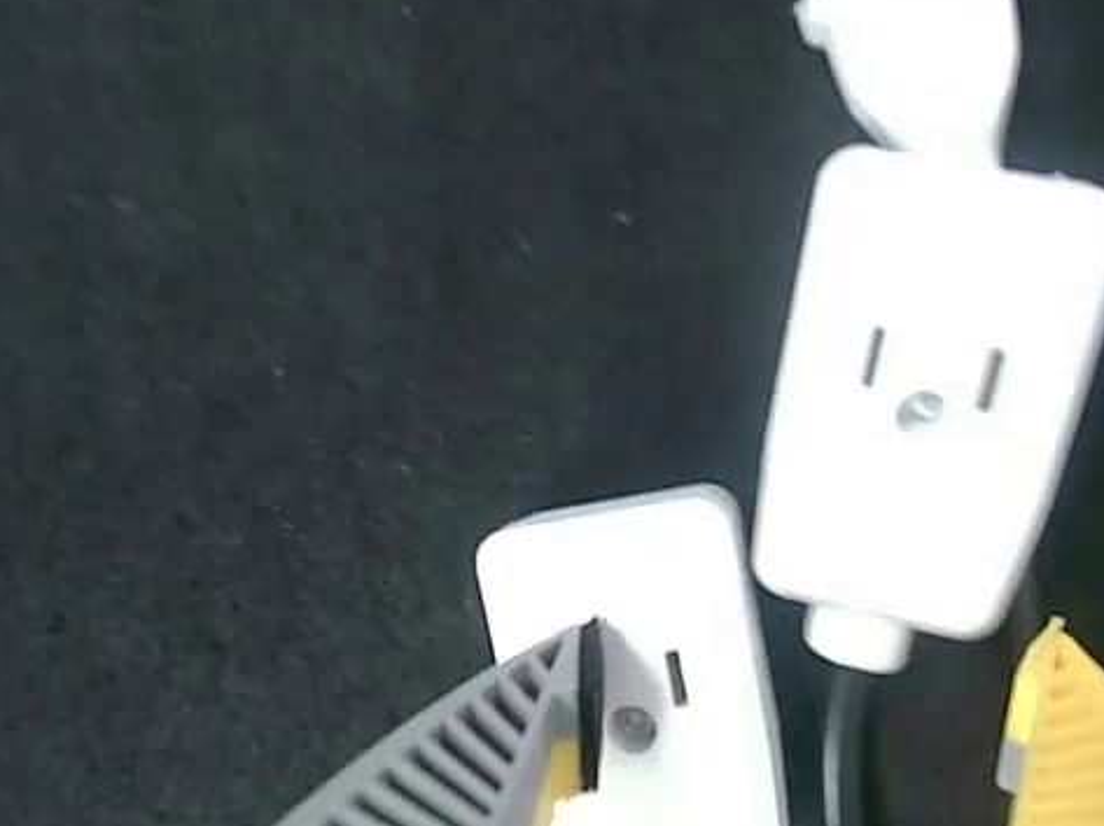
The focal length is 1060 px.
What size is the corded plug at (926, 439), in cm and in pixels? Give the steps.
True span ~ 4.9 cm
Opposite edges: (880, 671), (981, 167)
Span in pixels = sqrt((981 - 880)**2 + (671 - 167)**2) = 514 px
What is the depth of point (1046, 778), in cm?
10.1
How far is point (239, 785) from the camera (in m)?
0.128
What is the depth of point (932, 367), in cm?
9.2
